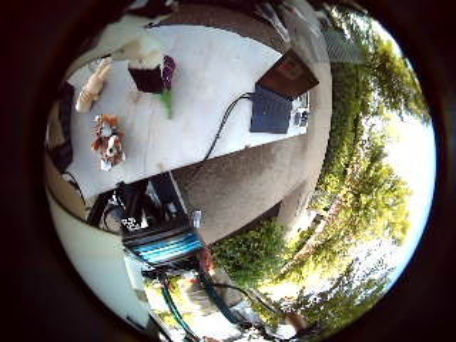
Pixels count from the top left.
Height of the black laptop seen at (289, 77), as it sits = 18.0 cm.
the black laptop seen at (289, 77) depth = 43.5 cm.
